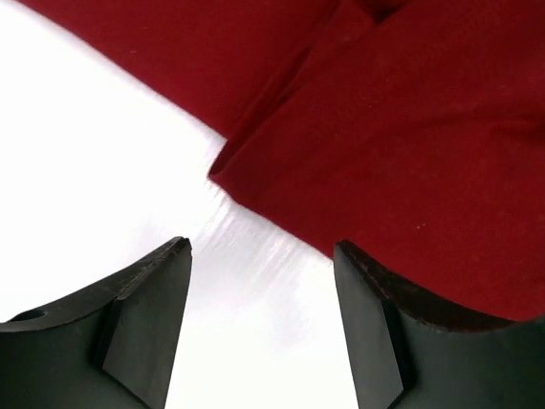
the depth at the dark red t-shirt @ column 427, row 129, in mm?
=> 167 millimeters
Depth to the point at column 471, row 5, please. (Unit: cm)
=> 14.5 centimeters
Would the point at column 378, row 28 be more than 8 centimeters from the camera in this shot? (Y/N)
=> Y
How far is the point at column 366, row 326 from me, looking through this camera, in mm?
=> 96 millimeters
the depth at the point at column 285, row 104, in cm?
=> 16.3 centimeters
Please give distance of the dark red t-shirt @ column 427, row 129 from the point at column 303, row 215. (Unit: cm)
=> 7.0 centimeters
